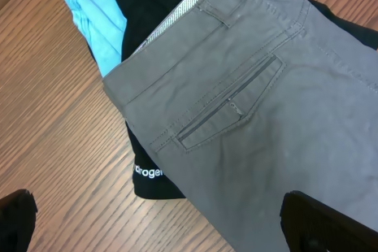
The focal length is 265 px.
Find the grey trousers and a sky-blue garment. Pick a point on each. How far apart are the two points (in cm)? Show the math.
Grey trousers: pixel (282, 109), depth ≈ 25.1 cm
Sky-blue garment: pixel (95, 23), depth ≈ 32.0 cm
Offset in the image plane ≈ 22.1 cm
Depth offset = 32.0 - 25.1 = 6.9 cm
Straight-line distance = √(offset in the image plane² + depth offset²) = √(22.1² + 6.9²) = 23.2 cm
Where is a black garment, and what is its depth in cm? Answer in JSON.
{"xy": [160, 178], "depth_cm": 28.3}
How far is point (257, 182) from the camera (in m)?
0.251
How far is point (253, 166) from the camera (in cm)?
25.2
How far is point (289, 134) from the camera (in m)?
0.248
